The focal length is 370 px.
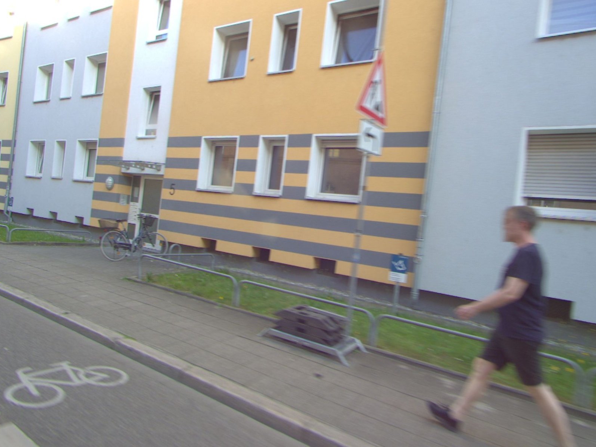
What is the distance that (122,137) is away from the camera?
38.1 ft

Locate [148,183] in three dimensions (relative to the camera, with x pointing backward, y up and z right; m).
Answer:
(-11.55, 1.19, -4.61)

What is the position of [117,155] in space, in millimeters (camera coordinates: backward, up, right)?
(-11699, 2027, -5581)

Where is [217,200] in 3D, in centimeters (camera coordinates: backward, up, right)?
(-939, 56, -203)

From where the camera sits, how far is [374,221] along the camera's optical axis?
7.17 m

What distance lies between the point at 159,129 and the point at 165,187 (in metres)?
1.69

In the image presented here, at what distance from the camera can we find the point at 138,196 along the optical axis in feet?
38.3

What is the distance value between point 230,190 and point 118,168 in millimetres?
4344

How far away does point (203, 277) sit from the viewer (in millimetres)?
7787

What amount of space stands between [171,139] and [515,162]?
333 inches

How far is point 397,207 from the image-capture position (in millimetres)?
6947

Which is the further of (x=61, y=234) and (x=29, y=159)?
(x=29, y=159)

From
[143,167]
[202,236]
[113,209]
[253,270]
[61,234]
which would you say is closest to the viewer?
[253,270]

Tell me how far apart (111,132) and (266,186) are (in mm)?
6141

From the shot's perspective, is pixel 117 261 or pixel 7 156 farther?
pixel 7 156

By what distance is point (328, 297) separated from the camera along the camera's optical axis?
7101mm

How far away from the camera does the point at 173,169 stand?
10.3 meters

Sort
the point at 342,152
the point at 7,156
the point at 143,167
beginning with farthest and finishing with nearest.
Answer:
1. the point at 7,156
2. the point at 143,167
3. the point at 342,152

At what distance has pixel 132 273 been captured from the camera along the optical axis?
7.68 meters

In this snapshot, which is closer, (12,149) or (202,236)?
(202,236)

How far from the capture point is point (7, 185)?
15108 millimetres

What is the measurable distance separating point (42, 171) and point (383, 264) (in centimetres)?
1338

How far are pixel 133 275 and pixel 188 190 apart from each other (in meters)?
3.15
